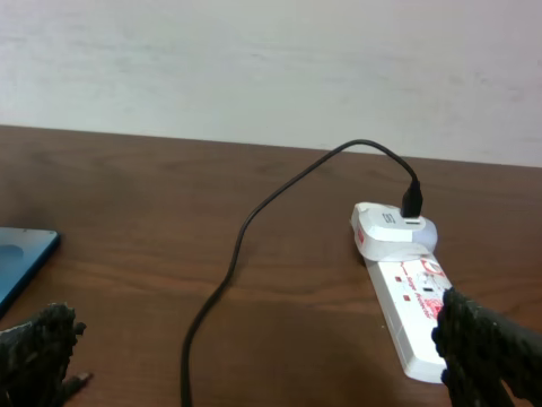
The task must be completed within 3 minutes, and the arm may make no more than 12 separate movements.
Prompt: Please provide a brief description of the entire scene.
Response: A white power strip with a white adapter plugged into it rests on a brown wooden surface, and a black cable curves away from the adapter. A blue object is partly visible at the left edge, and dark gripper fingers appear at the lower left and lower right. A pale wall forms the background.

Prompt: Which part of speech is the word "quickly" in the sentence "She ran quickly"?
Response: The word "quickly" is an adverb in that sentence.

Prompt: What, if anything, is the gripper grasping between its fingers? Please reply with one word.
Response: Nothing

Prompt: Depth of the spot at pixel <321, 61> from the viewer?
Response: 21.5 in

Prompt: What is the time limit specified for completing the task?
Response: The time limit for the task is 3 minutes.

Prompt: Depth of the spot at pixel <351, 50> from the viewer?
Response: 21.2 in

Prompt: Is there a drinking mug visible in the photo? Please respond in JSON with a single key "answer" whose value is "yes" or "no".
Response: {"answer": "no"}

